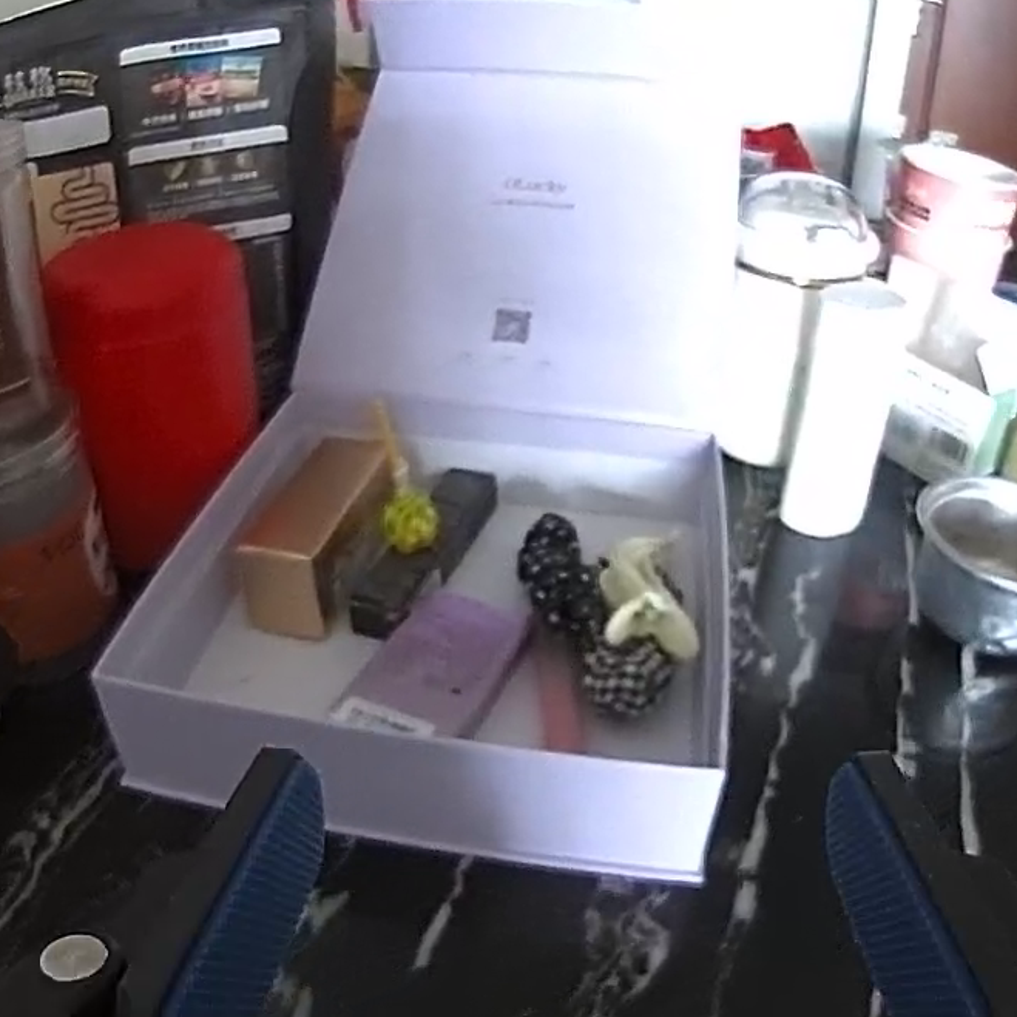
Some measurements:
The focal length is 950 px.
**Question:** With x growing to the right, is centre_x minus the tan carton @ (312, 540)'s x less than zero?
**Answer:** no

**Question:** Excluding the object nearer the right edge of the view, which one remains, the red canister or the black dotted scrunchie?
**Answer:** the red canister

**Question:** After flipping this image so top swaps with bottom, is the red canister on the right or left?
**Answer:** left

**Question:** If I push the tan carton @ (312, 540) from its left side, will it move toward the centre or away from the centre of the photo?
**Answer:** toward the centre

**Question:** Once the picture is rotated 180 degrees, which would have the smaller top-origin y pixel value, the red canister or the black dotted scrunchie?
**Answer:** the black dotted scrunchie

